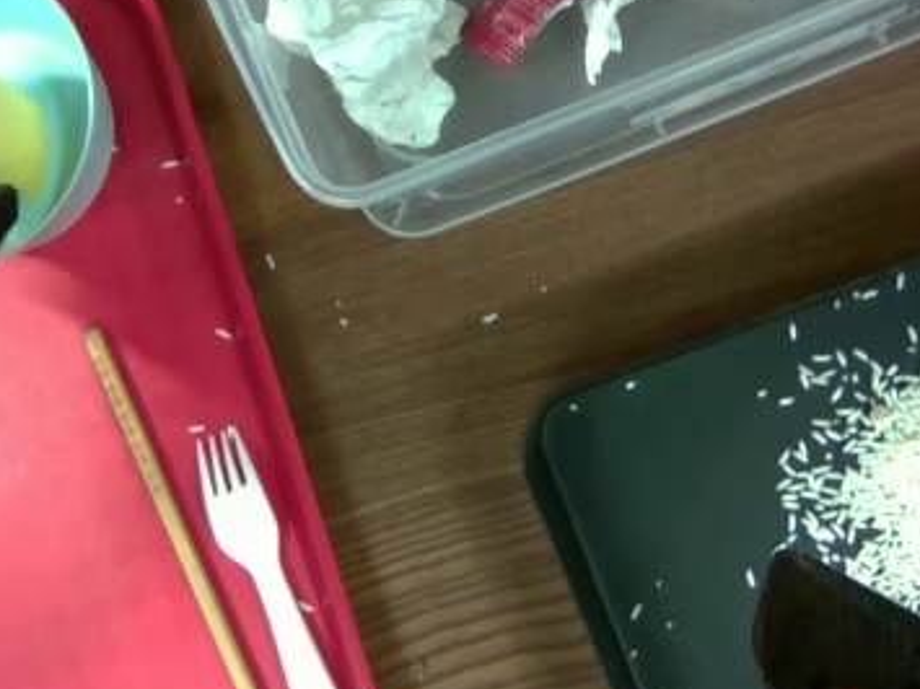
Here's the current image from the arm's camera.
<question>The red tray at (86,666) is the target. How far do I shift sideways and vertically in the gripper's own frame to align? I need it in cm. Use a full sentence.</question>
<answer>In the end effector's frame, pointing the fingers straight at the red tray at (86,666) calls for a shift of 11.0 cm to the left and 21.7 cm down.</answer>
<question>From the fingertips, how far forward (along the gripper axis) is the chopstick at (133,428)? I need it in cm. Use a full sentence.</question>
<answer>The remaining forward travel before the fingers are even with the chopstick at (133,428) is 21.3 cm.</answer>
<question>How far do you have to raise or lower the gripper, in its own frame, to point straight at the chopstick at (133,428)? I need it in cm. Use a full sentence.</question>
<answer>The up/down offset of the chopstick at (133,428) from the tool axis, in the tool frame, is 12.6 cm down.</answer>
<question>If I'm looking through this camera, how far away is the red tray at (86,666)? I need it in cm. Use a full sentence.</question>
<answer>From the viewpoint of this photo, the red tray at (86,666) is 34.4 cm away.</answer>
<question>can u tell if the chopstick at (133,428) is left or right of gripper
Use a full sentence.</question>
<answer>The chopstick at (133,428) is positioned to the gripper's left.</answer>
